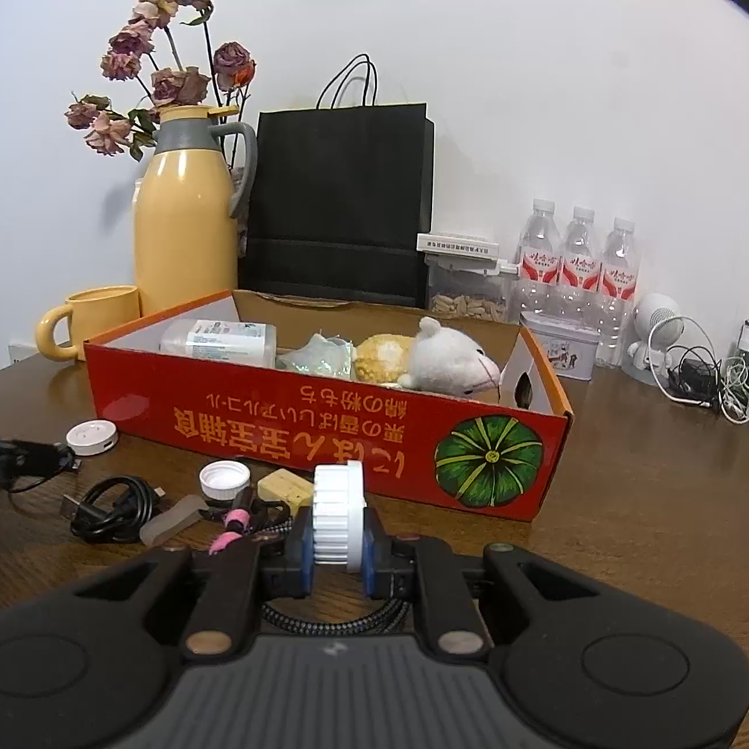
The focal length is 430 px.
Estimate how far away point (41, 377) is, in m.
0.404
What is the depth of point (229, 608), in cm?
6.6
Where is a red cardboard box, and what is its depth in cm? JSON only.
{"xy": [325, 427], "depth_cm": 24.1}
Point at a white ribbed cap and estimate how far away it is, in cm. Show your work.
Position in the image: (337, 516)
Edges: (336, 565), (341, 464)
Apparent size = √((341 - 336)² + (565 - 464)²) = 101 px
Real size ≈ 3.1 cm
Distance = focal length × real size / apparent size = 430 × 3.1 / 101 = 13.2 cm
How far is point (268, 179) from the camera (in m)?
0.546
